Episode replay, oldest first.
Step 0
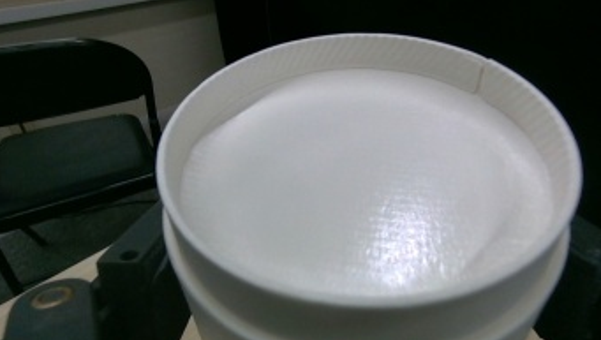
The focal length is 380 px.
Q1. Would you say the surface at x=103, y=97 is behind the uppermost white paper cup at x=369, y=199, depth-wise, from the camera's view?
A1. yes

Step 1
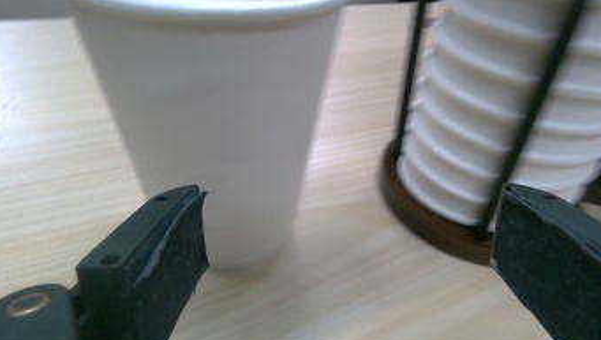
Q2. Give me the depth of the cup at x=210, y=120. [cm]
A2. 11.0

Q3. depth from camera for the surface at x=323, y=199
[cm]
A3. 20.1

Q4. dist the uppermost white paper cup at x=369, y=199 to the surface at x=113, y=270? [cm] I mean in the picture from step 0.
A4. 4.9

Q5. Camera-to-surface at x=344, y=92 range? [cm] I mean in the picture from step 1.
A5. 30.3

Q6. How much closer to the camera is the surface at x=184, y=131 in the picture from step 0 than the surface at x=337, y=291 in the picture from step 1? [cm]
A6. 7.4

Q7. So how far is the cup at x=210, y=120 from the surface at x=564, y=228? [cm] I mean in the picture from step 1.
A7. 8.9

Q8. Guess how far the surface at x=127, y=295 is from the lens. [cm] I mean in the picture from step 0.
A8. 6.8

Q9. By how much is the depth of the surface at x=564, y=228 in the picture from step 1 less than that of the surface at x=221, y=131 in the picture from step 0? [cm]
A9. 2.4

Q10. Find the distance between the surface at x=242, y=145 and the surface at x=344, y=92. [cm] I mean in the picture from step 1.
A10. 19.9

